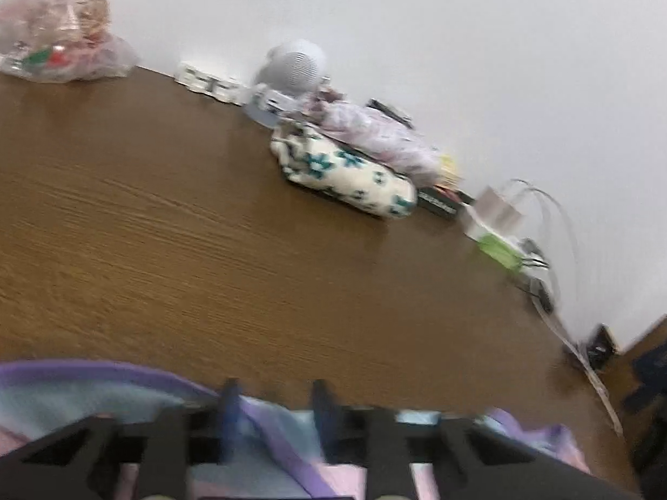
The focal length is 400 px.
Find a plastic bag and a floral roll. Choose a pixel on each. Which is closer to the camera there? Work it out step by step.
Plastic bag: at (44, 33), depth ≈ 31.7 cm
Floral roll: at (348, 173), depth ≈ 38.9 cm
Depths: 31.7 < 38.9
Answer: plastic bag
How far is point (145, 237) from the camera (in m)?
0.25
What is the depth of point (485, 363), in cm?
34.4
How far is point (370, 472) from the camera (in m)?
0.07
